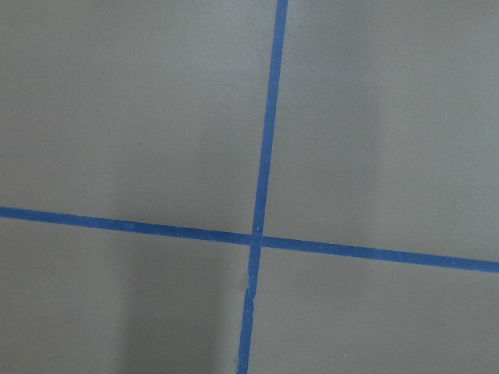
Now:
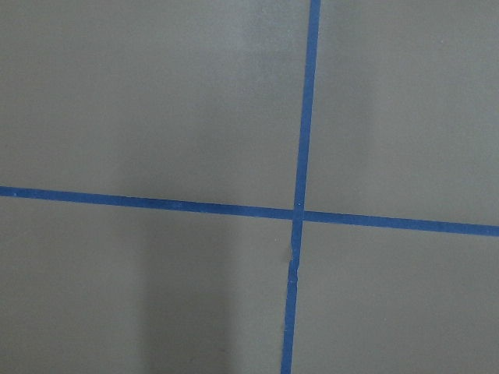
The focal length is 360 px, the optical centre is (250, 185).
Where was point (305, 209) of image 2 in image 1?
[263, 234]
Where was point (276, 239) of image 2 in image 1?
[232, 265]
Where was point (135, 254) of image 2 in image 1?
[82, 277]
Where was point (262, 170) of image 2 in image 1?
[220, 192]
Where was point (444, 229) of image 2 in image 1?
[409, 260]
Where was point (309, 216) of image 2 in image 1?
[268, 241]
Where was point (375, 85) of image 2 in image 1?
[339, 108]
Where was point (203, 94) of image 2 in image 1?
[162, 111]
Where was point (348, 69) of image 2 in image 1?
[312, 91]
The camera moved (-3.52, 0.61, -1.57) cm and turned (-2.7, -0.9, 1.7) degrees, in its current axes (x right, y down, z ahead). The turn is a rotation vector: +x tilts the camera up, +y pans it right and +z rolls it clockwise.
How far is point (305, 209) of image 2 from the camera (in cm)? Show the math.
Same point in image 1: (263, 234)
Lens distortion: small
Corrected for the turn = (263, 234) rotated by (2.7, 0.9, -1.7) degrees = (270, 216)
Shift in x = 270 - 305 = -35 px
Pixels from centre = 270 - 250 = 20 px
Depth = (focal length * move right - pixels from centre * move ahead) / shift = (360 * (-3.52) - 20 * (-1.57)) / (-35) = (-1267.2 - (-31.4)) / (-35) = -1235.8 / (-35) = 35.3 cm
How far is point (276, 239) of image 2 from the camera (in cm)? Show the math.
Same point in image 1: (232, 265)
Lens distortion: small
Corrected for the turn = (232, 265) rotated by (2.7, 0.9, -1.7) degrees = (240, 248)
Shift in x = 240 - 276 = -36 px
Pixels from centre = 240 - 250 = -10 px
Depth = (focal length * move right - pixels from centre * move ahead) / shift = (360 * (-3.52) - (-10) * (-1.57)) / (-36) = (-1267.2 - 15.7) / (-36) = -1282.9 / (-36) = 35.6 cm
